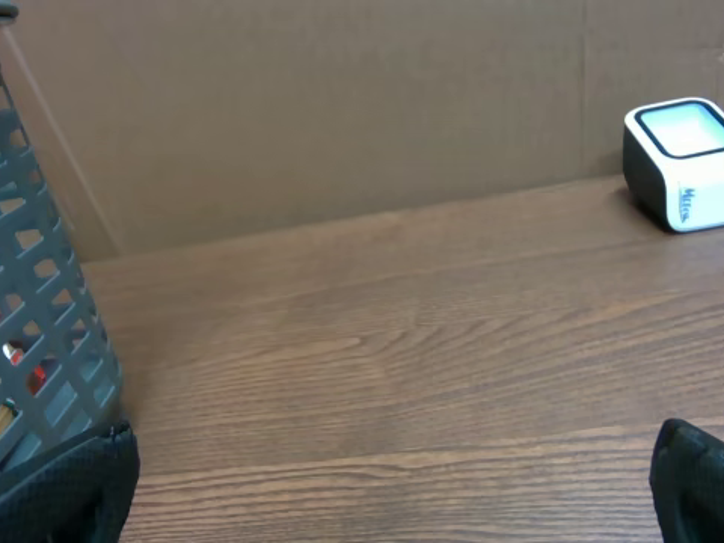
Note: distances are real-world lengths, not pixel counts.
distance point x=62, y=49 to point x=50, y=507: 67.6 centimetres
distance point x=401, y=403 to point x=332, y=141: 37.7 centimetres
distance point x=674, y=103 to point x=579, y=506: 41.9 centimetres
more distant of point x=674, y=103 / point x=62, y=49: point x=62, y=49
